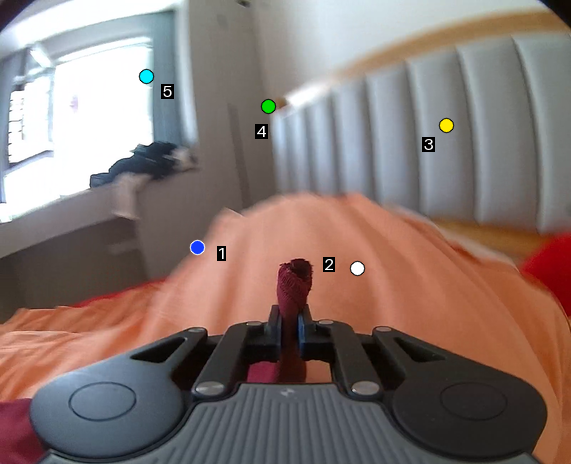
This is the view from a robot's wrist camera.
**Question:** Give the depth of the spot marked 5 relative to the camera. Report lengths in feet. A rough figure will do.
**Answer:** 6

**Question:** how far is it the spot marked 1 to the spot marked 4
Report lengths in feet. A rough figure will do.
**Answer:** 4

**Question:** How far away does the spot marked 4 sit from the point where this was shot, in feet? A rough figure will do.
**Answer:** 6

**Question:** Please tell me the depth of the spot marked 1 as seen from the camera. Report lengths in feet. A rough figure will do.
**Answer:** 5

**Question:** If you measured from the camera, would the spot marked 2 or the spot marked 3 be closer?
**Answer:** spot marked 2

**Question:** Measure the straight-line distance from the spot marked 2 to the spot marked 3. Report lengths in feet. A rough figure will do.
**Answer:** 2

